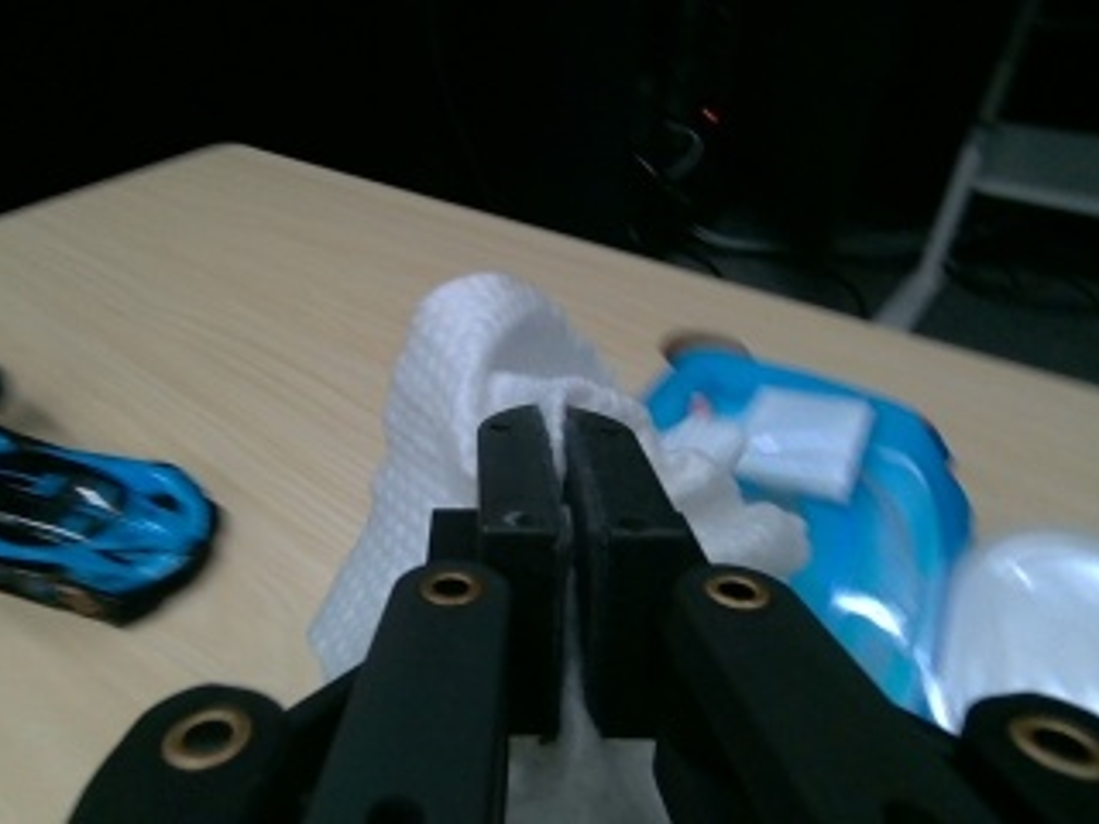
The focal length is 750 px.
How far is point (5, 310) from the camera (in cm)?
48.5
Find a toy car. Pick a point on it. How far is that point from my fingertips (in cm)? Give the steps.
Where the fingertips would meet: at (531, 455), depth ≈ 11.2 cm
Toy car: at (70, 527), depth ≈ 29.3 cm
Ahead = object depth - fingertip depth = 29.3 - 11.2 = 18.1 cm
Right of the fingertips ≈ -16.7 cm
Down from the fingertips ≈ 3.9 cm
Total distance = √(ahead² + right² + down²) = √(18.1² + (-16.7)² + 3.9²) = 24.9 cm
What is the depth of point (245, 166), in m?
0.69
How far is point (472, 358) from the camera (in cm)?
11.2
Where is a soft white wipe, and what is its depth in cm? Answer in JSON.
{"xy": [496, 355], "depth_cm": 11.4}
